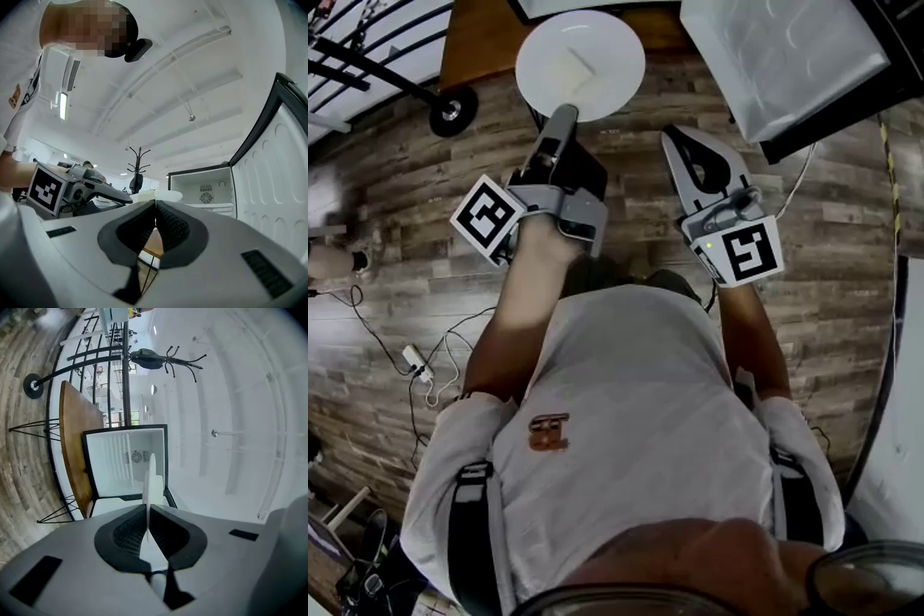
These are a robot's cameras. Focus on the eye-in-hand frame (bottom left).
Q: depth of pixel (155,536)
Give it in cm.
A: 8.6 cm.
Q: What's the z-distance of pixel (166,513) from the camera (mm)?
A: 82 mm.
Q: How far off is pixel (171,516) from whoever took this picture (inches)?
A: 3.1 in.
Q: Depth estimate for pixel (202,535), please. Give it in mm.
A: 48 mm.
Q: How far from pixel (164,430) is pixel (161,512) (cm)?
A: 59.9 cm.
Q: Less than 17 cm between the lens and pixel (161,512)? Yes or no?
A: Yes.
